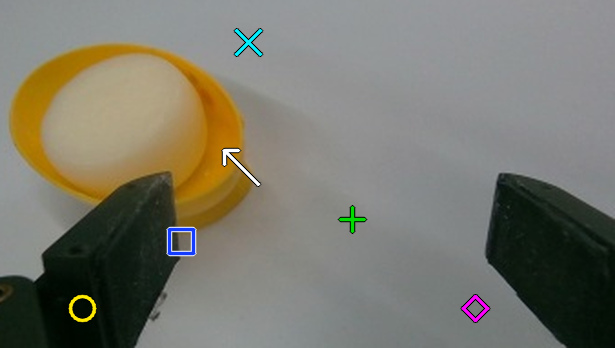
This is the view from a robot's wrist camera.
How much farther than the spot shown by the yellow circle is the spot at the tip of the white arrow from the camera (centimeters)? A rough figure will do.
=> The spot at the tip of the white arrow is more remote from the camera than the spot shown by the yellow circle by 10 cm.
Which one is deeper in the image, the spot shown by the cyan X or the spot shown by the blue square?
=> For the spot shown by the blue square versus the spot shown by the cyan X, the deeper object is the spot shown by the cyan X.
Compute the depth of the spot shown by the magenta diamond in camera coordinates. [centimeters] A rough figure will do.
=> The spot shown by the magenta diamond is at a depth of 16 cm.
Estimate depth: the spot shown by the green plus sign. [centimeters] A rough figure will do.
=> The range from the camera to the spot shown by the green plus sign is 18 cm.
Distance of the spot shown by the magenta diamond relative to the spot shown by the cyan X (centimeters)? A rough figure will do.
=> The distance of the spot shown by the cyan X from the spot shown by the magenta diamond is about 21 cm.
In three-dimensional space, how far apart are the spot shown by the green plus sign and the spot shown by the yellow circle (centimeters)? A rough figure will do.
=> As the crow flies, the spot shown by the green plus sign to the spot shown by the yellow circle is 13 cm.
